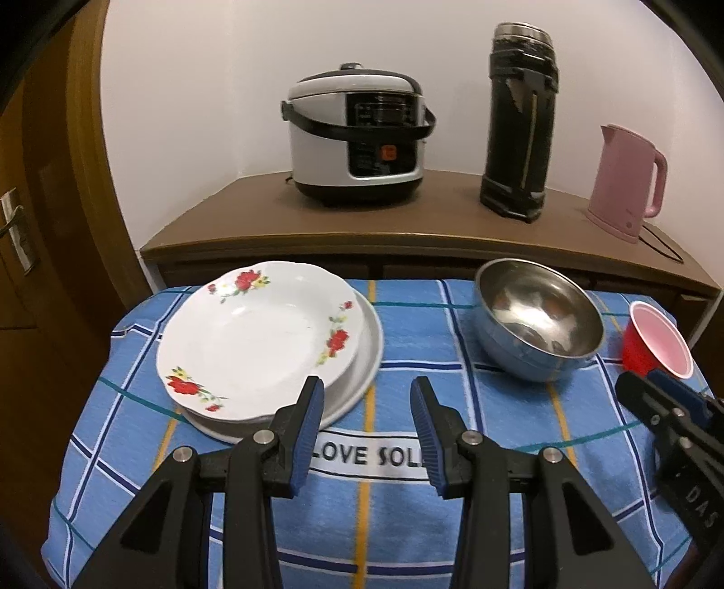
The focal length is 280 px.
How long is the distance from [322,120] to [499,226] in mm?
271

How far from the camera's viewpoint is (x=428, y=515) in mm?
132

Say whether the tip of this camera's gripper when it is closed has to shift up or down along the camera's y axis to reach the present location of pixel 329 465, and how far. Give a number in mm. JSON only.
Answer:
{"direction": "down", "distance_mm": 64}

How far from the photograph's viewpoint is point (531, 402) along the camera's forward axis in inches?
7.32

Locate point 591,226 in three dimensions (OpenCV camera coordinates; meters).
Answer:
(0.436, -0.163, 0.384)

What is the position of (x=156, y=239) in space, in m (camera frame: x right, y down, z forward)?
(-0.333, -0.115, 0.343)

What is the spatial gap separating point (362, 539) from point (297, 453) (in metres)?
0.101

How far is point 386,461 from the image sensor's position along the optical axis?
0.528 ft

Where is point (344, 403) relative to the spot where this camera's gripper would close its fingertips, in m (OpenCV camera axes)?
(-0.014, 0.029, 0.056)

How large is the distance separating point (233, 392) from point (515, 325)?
24.4 centimetres

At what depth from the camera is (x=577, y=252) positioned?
0.967ft

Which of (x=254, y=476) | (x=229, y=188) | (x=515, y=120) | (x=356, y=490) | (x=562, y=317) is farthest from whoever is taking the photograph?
(x=229, y=188)

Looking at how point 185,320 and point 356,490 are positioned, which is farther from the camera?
point 185,320

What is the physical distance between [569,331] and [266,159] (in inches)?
27.95

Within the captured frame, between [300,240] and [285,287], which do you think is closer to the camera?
[285,287]

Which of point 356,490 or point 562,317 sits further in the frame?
point 562,317

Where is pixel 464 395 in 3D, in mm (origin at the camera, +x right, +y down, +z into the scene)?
(77, 64, 196)

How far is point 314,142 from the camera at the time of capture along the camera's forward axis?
30.6 cm

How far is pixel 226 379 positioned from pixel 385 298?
0.566ft

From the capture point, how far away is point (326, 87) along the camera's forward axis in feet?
0.835

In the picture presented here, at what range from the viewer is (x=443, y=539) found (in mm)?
118

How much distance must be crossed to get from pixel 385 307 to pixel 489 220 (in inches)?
8.44

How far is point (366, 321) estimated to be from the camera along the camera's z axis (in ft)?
0.841

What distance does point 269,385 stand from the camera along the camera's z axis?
203 mm

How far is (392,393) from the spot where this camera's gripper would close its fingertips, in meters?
0.078

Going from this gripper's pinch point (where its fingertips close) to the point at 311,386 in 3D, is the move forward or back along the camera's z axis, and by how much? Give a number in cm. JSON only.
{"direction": "back", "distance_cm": 2.3}

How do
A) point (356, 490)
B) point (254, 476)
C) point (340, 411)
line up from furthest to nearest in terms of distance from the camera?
point (340, 411) > point (356, 490) > point (254, 476)
